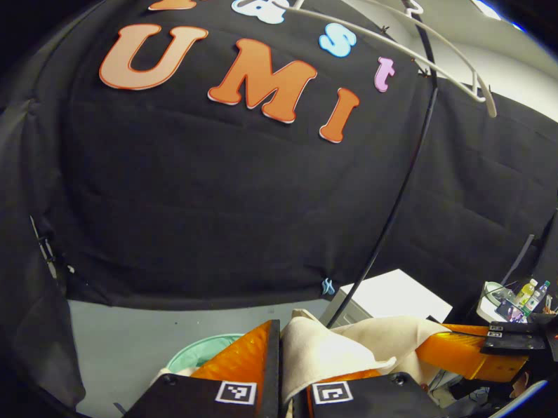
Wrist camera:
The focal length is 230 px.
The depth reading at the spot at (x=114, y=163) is 58.2 centimeters.
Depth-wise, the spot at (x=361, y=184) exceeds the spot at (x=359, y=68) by 31.1 centimeters.
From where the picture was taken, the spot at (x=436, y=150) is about 105.6 centimeters away.
